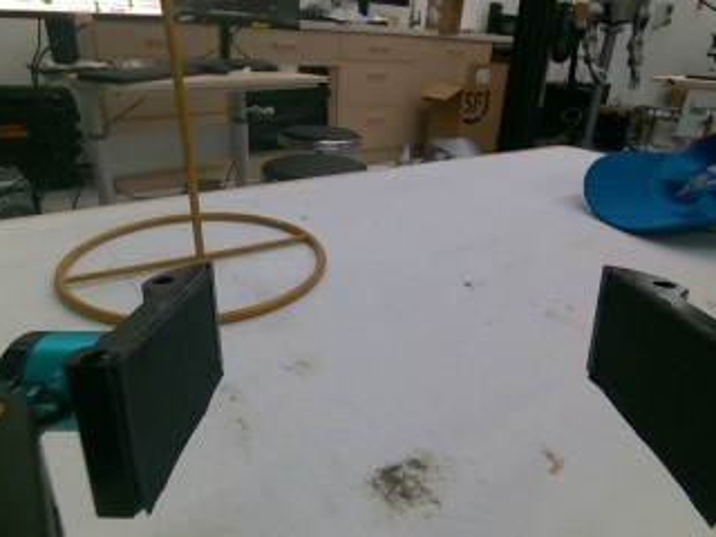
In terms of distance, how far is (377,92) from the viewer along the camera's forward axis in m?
3.03

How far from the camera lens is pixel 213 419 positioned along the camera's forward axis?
18.6 cm

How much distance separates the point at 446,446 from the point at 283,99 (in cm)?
279.0

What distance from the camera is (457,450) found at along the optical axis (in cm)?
17.8

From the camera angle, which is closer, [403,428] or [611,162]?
[403,428]

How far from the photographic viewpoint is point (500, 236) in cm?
37.8

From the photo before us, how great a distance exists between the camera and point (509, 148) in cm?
155.1

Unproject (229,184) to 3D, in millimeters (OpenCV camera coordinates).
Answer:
(-672, -439, 2540)

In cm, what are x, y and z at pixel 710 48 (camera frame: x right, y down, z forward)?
(236.7, -148.1, 322.9)

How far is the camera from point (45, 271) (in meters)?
0.29

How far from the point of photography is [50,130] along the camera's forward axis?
2.36 m

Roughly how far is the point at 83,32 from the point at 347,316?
2432mm

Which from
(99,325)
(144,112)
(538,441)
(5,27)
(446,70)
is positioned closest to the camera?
(538,441)

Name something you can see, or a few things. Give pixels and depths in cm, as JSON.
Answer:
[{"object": "cardboard box", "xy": [468, 106], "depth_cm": 301.8}]

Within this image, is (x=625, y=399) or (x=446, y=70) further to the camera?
(x=446, y=70)

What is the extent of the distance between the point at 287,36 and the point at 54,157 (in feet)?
4.40

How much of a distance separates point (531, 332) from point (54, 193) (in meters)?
2.77

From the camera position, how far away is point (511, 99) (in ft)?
4.92
